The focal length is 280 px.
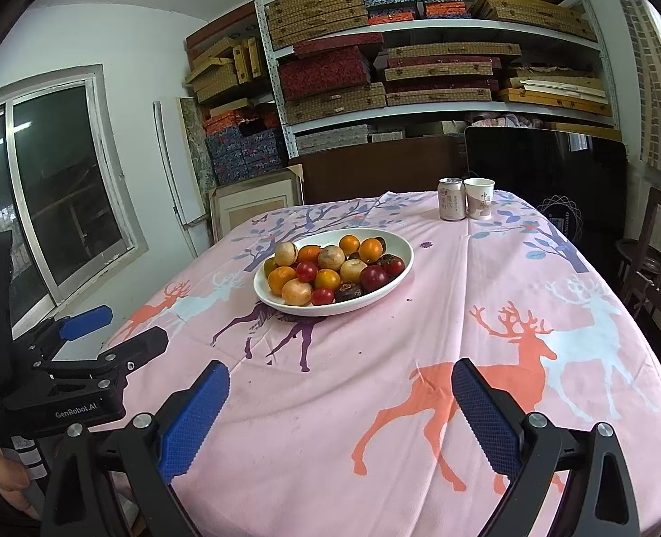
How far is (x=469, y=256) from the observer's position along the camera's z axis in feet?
1.400

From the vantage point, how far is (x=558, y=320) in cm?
24.8

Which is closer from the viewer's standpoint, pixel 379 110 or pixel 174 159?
pixel 379 110

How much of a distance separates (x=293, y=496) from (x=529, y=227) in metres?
0.573

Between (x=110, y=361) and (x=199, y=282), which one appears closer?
(x=110, y=361)

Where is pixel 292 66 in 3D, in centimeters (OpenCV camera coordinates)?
(-19.9, -102.5, 113.1)

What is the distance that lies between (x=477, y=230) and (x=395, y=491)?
50.1 cm

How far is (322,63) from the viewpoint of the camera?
3.573 feet

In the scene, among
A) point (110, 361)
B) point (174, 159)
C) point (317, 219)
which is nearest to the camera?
point (110, 361)

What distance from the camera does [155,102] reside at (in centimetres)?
121.2

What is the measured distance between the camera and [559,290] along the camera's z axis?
286 millimetres

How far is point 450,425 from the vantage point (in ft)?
0.620

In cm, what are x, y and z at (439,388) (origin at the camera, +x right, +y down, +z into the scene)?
(10.1, 11.1, 22.7)

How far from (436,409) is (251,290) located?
37.9cm

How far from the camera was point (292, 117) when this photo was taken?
1354mm

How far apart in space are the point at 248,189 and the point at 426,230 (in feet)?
4.181

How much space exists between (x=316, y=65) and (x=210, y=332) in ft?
4.279

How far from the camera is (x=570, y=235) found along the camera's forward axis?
3.317 feet

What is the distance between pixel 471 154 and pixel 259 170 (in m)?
1.218

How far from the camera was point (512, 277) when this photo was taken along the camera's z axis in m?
0.340

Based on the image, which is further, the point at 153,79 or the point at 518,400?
the point at 153,79

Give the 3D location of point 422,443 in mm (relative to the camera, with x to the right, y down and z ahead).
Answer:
(73, 139, 182)

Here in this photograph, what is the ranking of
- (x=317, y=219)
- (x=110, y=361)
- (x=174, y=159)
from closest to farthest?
(x=110, y=361) < (x=317, y=219) < (x=174, y=159)
